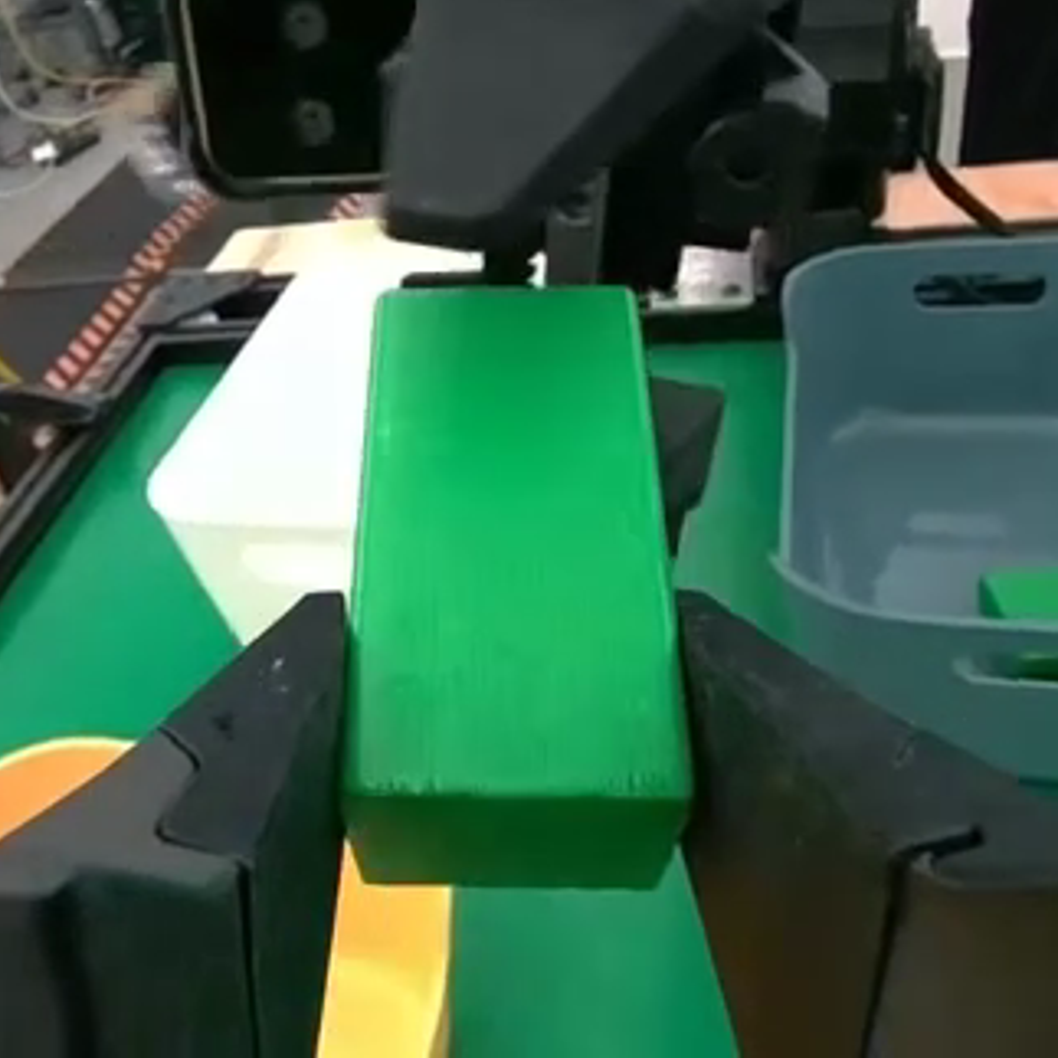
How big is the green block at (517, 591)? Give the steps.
Real size ≈ 6.2 cm
Endpoints: (517, 289), (517, 886)
Size in pixels = 886 - 289 = 597 px
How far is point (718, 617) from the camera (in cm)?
10.0
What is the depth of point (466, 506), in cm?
10.3
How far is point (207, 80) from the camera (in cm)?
19.0
